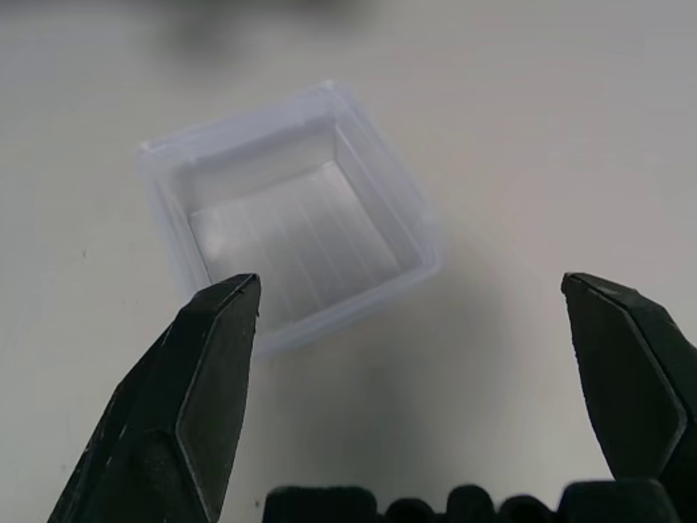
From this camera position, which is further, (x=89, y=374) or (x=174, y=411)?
(x=89, y=374)

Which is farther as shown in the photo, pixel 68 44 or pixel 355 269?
pixel 68 44

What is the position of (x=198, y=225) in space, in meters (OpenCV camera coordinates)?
(-0.072, -0.017, 0.257)

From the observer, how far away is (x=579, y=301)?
0.113 meters

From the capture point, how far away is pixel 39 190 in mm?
275

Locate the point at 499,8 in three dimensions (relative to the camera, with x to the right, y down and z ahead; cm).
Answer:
(10.3, -17.2, 35.0)

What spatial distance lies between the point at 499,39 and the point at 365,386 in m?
0.246

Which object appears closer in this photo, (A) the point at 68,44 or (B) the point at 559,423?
(B) the point at 559,423

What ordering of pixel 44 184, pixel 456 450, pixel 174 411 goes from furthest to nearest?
pixel 44 184, pixel 456 450, pixel 174 411

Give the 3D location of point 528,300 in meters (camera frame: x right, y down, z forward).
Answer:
(0.078, 0.017, 0.225)

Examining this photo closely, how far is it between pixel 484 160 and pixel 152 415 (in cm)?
23.2

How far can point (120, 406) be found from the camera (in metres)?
0.080

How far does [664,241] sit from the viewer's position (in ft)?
0.780

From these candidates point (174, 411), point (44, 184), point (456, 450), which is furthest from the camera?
point (44, 184)

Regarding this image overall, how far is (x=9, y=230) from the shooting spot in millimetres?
260

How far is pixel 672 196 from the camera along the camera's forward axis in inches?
9.94

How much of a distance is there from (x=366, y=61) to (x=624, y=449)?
286mm

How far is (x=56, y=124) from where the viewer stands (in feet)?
1.000

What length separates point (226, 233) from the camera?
0.252 meters

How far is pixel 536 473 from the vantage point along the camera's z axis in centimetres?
18.5

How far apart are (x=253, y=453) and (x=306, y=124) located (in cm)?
16.1

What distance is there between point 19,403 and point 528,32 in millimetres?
344

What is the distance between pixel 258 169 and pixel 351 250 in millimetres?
66
